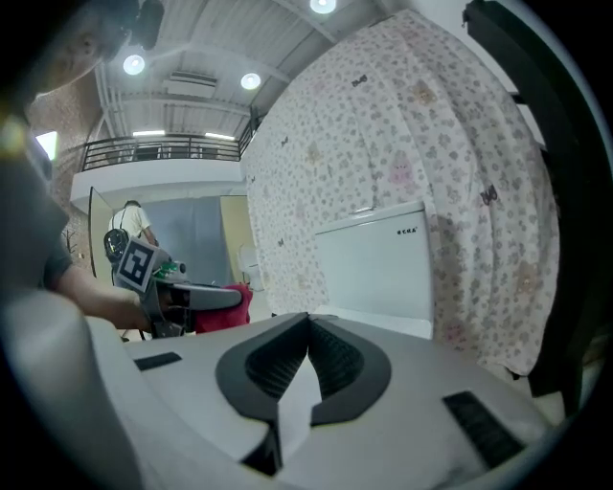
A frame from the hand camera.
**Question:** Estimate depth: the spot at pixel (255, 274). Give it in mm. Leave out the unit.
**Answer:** 2333

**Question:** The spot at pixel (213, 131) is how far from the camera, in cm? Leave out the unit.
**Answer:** 313.8

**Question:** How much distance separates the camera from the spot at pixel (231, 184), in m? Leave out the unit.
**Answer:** 3.335

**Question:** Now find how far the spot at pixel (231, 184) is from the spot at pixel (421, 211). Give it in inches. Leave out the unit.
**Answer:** 159.9

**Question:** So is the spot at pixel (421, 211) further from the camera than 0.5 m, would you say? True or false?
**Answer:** false

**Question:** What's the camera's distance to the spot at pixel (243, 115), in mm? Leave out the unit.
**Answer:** 3231

